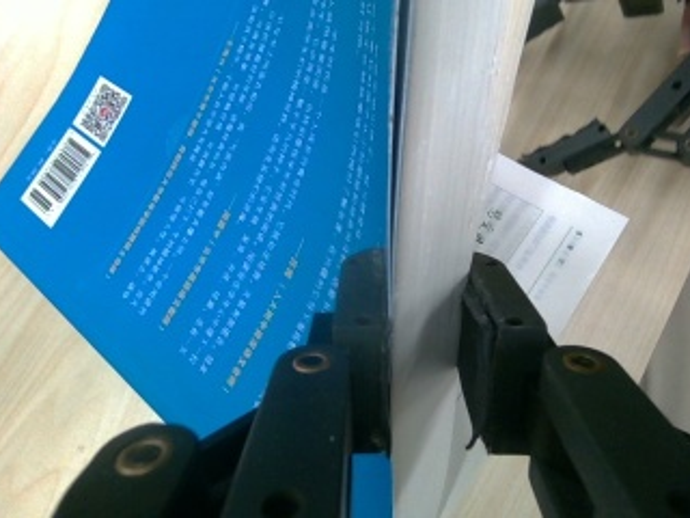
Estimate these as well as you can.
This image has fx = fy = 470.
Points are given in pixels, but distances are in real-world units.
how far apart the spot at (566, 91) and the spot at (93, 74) 26 centimetres
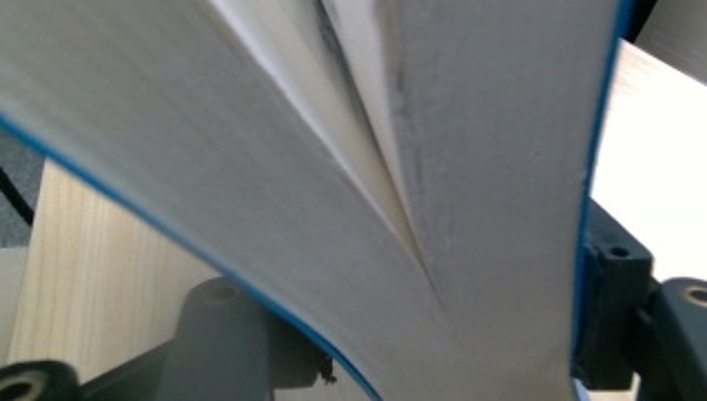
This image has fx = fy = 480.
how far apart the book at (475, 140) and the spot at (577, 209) 2 centimetres
